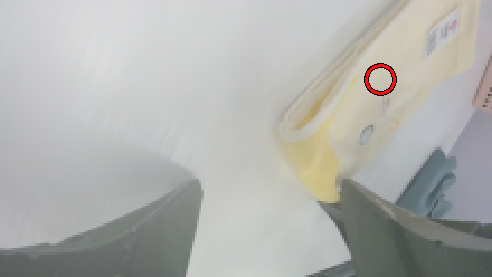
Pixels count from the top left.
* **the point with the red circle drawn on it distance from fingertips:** 134 millimetres
